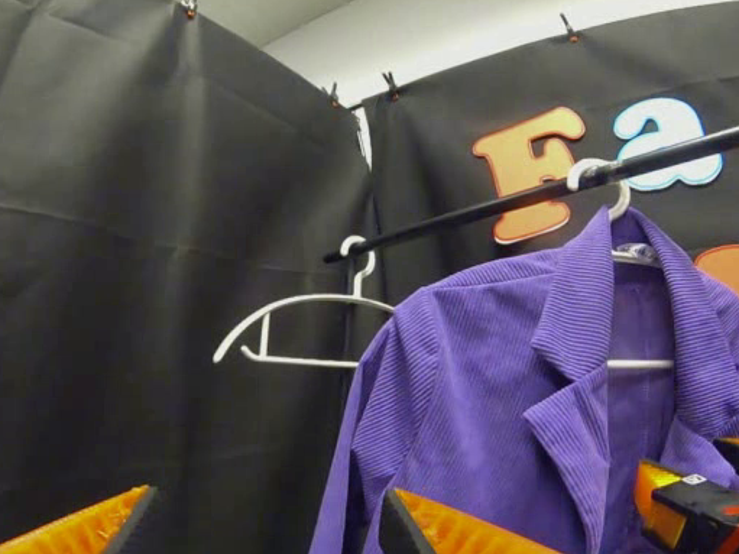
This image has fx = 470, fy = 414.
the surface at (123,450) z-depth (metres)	0.50
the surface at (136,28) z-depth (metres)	0.67
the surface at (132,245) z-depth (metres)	0.59
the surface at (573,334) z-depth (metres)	0.31
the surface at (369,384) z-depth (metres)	0.36
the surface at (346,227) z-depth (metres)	1.09
